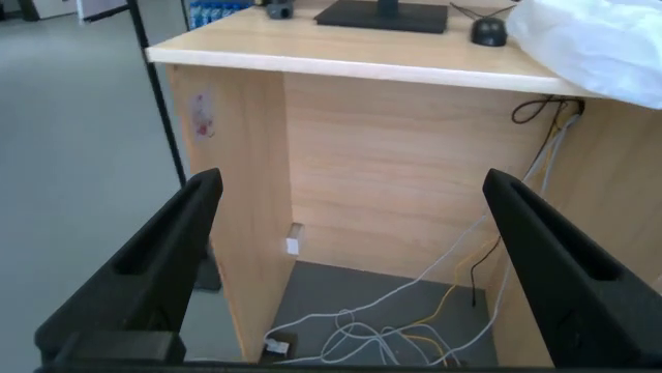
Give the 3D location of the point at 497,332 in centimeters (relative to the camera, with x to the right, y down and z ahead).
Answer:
(54.4, 44.2, 107.7)

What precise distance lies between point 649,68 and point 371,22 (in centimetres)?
38.7

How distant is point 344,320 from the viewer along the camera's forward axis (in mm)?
1145

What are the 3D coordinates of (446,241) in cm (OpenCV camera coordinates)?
(39.8, 15.9, 113.0)

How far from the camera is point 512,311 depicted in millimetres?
992

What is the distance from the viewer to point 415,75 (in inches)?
15.98

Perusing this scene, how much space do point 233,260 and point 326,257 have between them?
51.7cm

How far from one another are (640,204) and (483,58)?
0.414 m

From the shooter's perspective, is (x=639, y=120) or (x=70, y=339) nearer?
(x=70, y=339)

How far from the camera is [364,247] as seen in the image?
1224mm

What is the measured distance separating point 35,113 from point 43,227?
4.227 ft

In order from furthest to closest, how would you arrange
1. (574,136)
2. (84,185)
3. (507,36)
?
(84,185) > (574,136) > (507,36)

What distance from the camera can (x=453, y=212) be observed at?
1058 mm

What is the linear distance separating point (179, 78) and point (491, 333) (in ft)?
3.817

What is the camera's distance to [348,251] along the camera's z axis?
4.109 feet

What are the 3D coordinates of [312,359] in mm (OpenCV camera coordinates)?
(-49, 518, 1061)

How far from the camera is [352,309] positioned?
1.170 m

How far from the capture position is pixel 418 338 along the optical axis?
1.101m

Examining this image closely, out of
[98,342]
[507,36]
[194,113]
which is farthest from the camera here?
[194,113]

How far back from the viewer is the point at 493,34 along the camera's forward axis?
1.609 ft

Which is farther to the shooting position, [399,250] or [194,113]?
[399,250]

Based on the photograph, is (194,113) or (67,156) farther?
(67,156)

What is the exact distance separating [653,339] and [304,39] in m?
0.518
